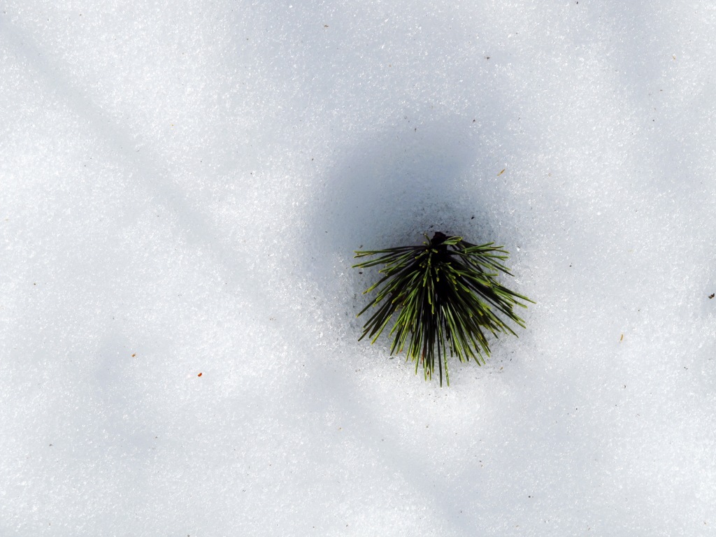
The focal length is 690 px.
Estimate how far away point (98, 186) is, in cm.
43.6
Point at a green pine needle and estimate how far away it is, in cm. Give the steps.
Position in the image: (440, 300)
Opposite edges: (364, 293), (533, 303)
Size in pixels = √((533 - 364)² + (303 - 293)²) = 169 px
Actual size ≈ 10.0 cm
Distance = focal length · actual size / size in pixels = 690 · 10.0 / 169 = 40.8 cm
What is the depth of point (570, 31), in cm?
43.3
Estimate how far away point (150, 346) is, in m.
0.44
